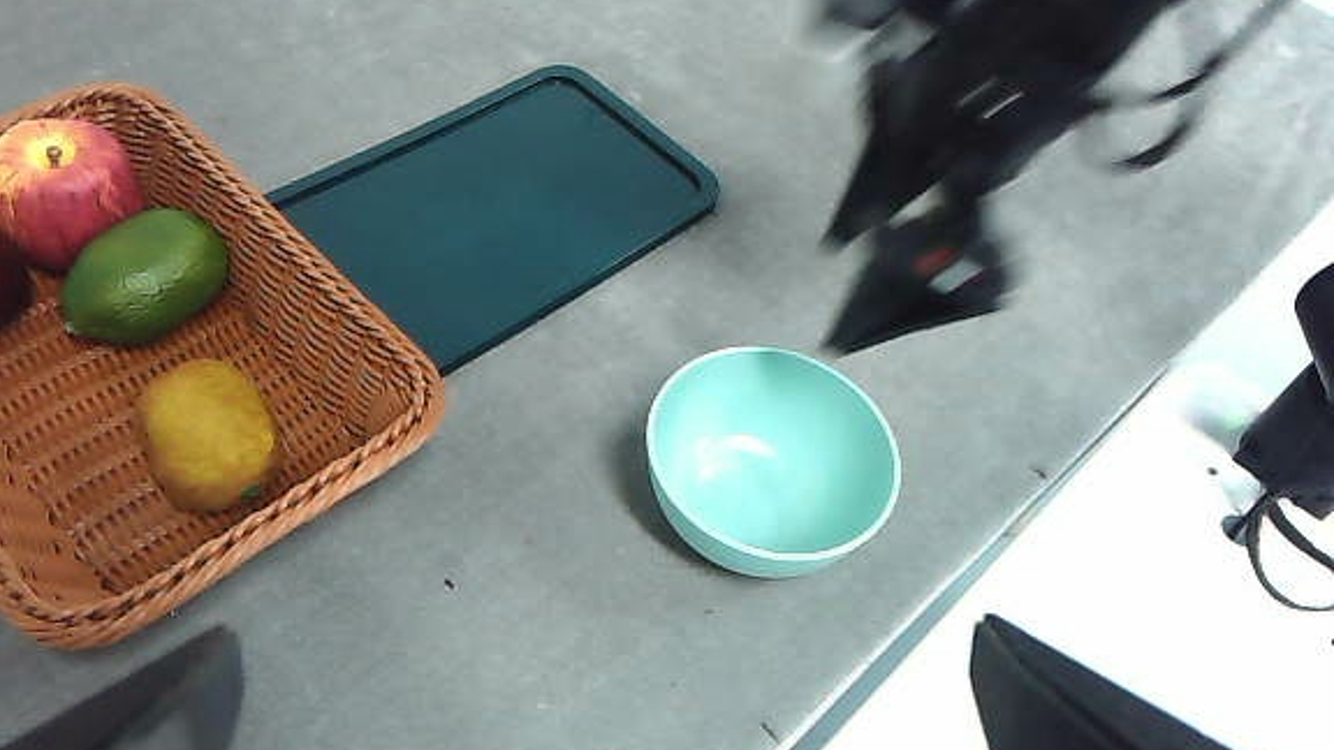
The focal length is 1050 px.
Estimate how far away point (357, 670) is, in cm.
45.8
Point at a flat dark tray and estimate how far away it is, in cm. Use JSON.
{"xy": [503, 197], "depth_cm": 64.3}
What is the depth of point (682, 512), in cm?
48.6
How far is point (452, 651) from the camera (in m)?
0.468
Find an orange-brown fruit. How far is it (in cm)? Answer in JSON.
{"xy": [211, 434], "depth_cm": 45.7}
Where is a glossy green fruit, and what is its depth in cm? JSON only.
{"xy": [144, 271], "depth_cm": 50.2}
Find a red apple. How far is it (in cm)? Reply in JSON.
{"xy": [56, 186], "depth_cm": 50.5}
